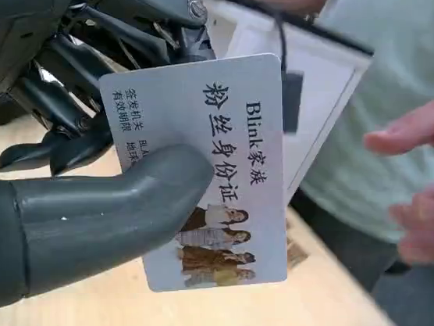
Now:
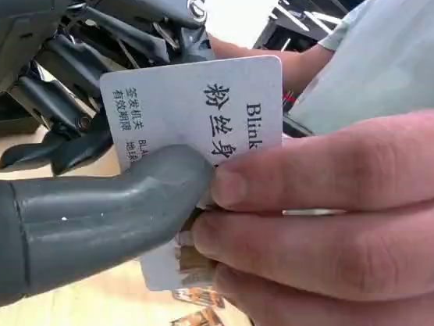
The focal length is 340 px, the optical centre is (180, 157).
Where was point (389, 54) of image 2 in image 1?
out of view
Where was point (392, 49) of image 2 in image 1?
out of view
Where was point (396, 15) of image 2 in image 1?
out of view
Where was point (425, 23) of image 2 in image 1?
out of view
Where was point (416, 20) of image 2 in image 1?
out of view
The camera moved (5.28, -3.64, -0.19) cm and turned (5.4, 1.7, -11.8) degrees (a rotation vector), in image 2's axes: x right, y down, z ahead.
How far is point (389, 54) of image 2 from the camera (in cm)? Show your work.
Match in image 1: out of view, so can't triangulate
Estimated depth ≈ 50.2 cm
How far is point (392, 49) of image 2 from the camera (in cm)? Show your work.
Match in image 1: out of view, so can't triangulate
Estimated depth ≈ 50.2 cm
